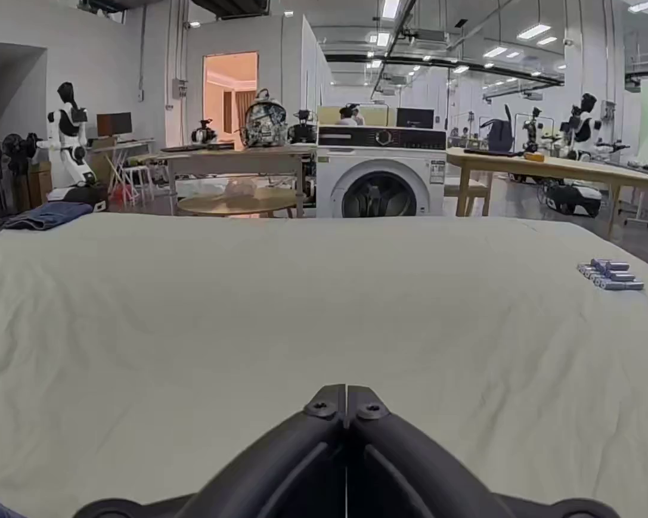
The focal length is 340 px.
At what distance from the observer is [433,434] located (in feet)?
0.95

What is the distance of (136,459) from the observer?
0.25 m

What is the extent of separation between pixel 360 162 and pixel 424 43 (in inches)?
311.14

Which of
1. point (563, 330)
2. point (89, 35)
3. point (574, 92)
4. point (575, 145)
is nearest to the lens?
point (563, 330)

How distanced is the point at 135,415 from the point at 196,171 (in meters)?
1.57

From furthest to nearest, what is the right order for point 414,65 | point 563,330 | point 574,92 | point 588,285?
point 414,65 > point 574,92 > point 588,285 > point 563,330

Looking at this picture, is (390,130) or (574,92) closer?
(390,130)

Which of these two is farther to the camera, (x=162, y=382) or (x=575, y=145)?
(x=575, y=145)

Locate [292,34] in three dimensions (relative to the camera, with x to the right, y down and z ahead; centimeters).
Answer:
(-66.0, -424.7, 550.2)

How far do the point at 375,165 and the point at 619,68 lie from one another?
6856 mm

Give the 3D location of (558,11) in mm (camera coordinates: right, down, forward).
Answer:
(5242, -5557, 5005)

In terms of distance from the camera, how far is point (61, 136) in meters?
2.91

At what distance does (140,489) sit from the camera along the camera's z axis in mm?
226

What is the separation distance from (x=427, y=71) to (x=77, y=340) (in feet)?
28.51

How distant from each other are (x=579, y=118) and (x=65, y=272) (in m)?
4.91

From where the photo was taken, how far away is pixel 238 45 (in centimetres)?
559.4

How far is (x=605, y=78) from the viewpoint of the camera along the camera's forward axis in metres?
4.30

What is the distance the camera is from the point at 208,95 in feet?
20.61

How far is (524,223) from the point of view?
0.97 meters

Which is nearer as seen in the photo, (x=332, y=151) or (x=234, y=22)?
(x=332, y=151)

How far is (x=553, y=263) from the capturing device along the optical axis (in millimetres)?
655

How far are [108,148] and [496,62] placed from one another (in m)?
8.48

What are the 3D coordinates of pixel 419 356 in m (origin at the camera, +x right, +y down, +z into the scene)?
(0.119, 0.123, 0.405)
